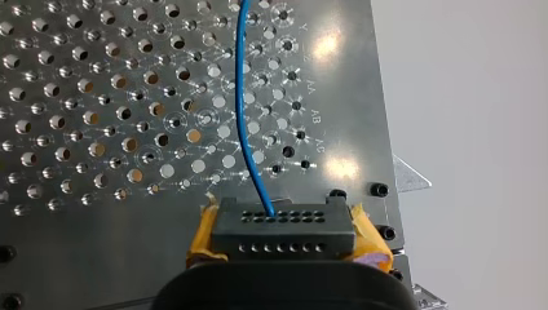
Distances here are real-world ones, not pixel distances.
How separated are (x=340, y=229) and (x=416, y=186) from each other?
0.658 ft

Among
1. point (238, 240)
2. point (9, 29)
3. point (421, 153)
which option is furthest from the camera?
point (421, 153)

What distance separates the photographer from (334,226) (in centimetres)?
11.0

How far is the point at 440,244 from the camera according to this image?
298 mm

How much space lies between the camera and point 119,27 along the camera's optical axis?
24.5 cm

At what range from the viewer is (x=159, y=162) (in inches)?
9.83

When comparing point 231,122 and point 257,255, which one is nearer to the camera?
point 257,255

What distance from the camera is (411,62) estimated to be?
0.942 ft

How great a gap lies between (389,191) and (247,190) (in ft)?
0.32

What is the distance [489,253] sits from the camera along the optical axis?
12.09 inches

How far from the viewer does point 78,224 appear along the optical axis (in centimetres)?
24.4

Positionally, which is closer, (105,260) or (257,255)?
(257,255)

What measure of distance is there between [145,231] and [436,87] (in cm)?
23.0

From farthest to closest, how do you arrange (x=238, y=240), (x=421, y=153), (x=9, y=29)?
(x=421, y=153), (x=9, y=29), (x=238, y=240)

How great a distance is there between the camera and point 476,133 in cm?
29.8

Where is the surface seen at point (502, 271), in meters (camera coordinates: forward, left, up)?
(0.311, -0.180, -0.084)

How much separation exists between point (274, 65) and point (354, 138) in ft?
0.24

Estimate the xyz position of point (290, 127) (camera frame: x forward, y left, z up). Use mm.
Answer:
(260, -10, 26)

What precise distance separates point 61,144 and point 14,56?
0.197ft

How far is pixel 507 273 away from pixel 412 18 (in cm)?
21.3

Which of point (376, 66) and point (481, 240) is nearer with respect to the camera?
point (376, 66)

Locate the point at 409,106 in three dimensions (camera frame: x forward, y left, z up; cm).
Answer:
(28.8, -9.9, 4.4)

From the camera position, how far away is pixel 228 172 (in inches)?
10.05
